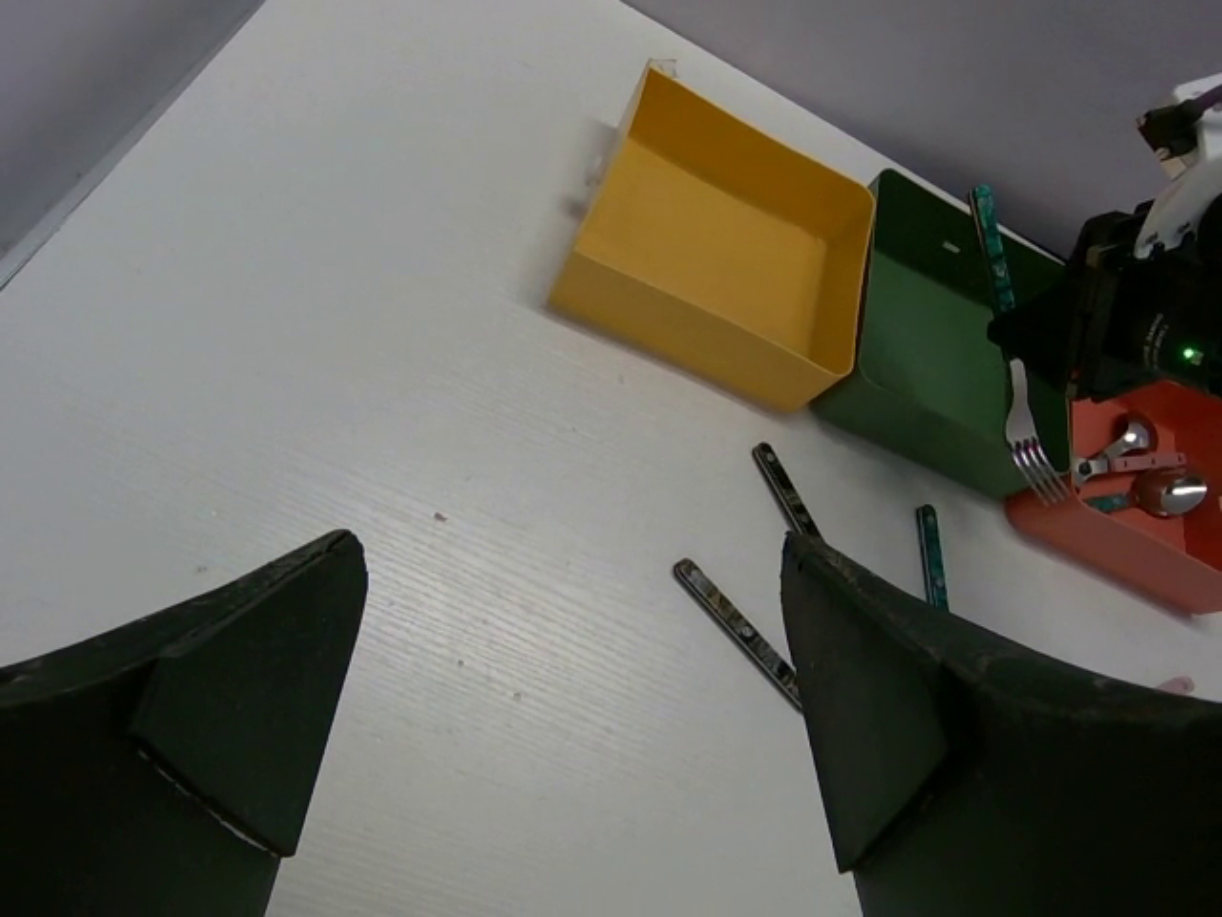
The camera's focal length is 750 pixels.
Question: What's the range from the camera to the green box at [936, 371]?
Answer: Approximately 0.598 m.

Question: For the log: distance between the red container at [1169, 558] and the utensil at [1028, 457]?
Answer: The distance is about 0.165 m.

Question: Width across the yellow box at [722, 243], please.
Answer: Something like 0.203 m.

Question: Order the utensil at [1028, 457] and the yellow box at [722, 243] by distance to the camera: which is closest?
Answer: The utensil sits closer.

